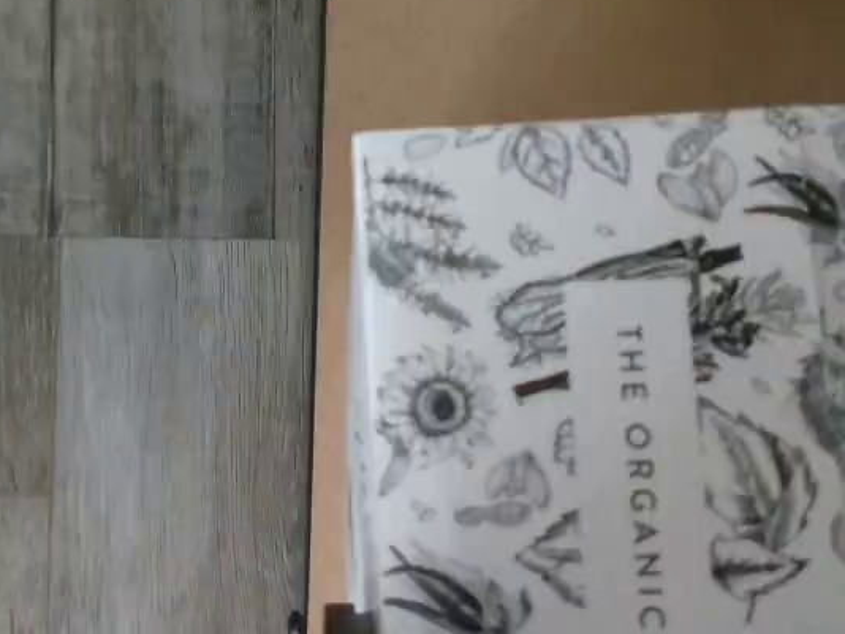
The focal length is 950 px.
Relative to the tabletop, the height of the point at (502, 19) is 0.0 centimetres.
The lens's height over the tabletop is 30.1 centimetres.
